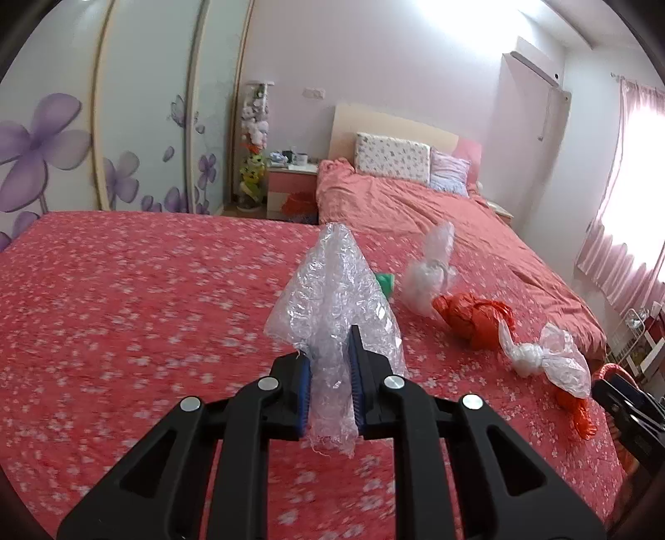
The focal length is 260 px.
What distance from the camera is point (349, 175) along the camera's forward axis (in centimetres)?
181.2

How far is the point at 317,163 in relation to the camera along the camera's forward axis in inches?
83.36

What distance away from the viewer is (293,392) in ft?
0.249

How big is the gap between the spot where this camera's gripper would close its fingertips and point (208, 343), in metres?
0.145

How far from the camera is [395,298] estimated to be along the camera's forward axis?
314 millimetres

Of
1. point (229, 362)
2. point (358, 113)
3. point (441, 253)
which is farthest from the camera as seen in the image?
point (358, 113)

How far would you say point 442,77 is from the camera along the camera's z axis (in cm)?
173.5

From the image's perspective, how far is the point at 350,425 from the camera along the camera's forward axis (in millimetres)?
106

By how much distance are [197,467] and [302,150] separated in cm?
240.8

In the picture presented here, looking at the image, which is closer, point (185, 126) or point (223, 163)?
point (185, 126)

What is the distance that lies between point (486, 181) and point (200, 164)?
275.8 centimetres

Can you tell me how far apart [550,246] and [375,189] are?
91.53 inches

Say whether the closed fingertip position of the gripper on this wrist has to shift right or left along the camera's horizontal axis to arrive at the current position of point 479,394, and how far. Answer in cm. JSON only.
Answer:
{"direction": "right", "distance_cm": 14.9}

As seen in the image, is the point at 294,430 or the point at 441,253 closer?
the point at 294,430

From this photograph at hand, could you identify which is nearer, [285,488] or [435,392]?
[285,488]

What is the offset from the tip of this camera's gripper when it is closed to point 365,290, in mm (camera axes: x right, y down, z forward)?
(19, -24, 11)

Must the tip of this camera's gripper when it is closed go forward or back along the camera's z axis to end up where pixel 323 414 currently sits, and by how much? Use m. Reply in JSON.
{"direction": "back", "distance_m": 0.026}

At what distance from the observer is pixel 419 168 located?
78.41 inches

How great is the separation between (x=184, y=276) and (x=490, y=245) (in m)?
1.475

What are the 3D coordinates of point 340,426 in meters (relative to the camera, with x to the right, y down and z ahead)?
(0.004, 0.072, 0.104)

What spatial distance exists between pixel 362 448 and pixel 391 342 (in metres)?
0.097

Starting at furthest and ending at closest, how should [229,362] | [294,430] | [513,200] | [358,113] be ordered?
1. [513,200]
2. [358,113]
3. [229,362]
4. [294,430]

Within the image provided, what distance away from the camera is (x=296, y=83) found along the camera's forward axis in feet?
5.850

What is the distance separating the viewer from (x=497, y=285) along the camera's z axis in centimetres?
38.4

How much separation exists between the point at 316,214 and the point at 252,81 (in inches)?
53.43

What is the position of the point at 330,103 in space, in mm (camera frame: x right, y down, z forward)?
(-6, -1478, 1913)

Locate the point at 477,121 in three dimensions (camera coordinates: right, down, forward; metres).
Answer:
(1.486, -1.526, 1.958)
